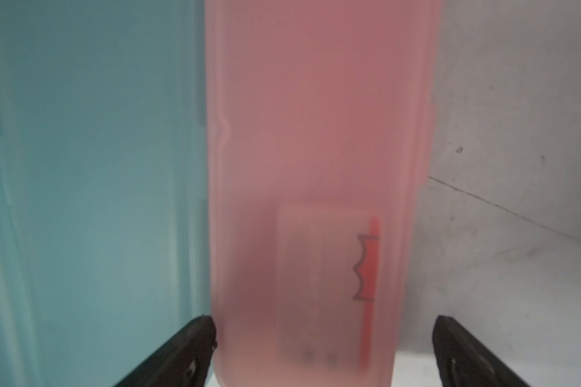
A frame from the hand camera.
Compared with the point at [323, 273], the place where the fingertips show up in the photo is lower.
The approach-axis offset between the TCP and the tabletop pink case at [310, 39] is 4 centimeters.
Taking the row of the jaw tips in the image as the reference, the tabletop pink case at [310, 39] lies above it.
